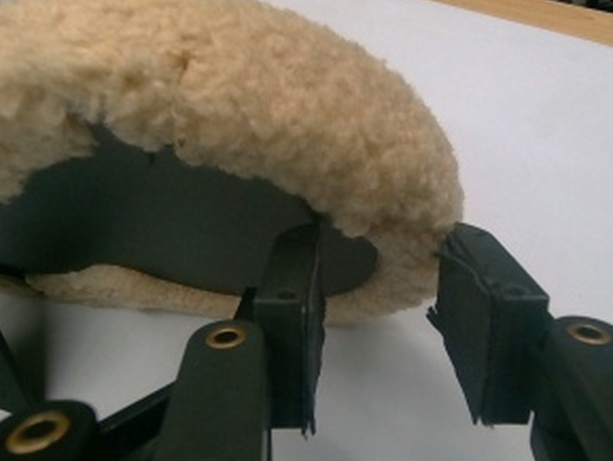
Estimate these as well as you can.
depth of the spot at pixel 503,440 ... 144 millimeters
spatial distance the spot at pixel 552,279 to the spot at pixel 503,440 ... 72 millimeters
distance from camera to the spot at pixel 471,383 ... 80 millimeters
depth margin the spot at pixel 457,141 over the spot at pixel 408,238 ... 145 millimeters
distant one of the spot at pixel 552,279, the spot at pixel 291,60 ... the spot at pixel 552,279
the spot at pixel 185,126 camera range ... 77 millimeters
straight-line distance the spot at pixel 471,383 to the spot at pixel 291,60 ... 65 millimeters
estimated 3D distance, the spot at pixel 408,238 to the spot at pixel 185,126 ... 50 millimeters
